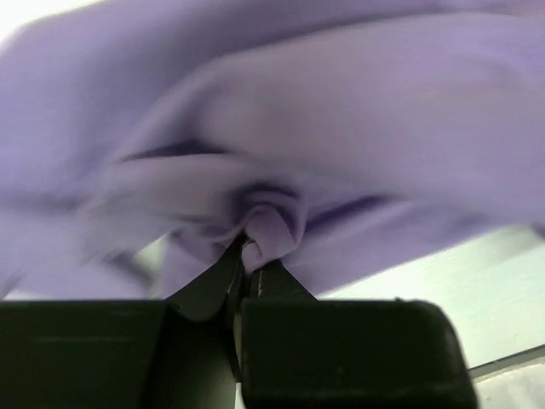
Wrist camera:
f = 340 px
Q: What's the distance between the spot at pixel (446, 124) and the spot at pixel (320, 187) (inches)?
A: 2.5
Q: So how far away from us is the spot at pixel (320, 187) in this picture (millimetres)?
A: 168
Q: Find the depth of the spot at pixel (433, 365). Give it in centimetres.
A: 3.0
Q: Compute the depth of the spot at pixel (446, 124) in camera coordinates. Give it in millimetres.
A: 155
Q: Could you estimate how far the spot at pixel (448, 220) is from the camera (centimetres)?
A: 18.6
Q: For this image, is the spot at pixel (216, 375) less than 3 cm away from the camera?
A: no
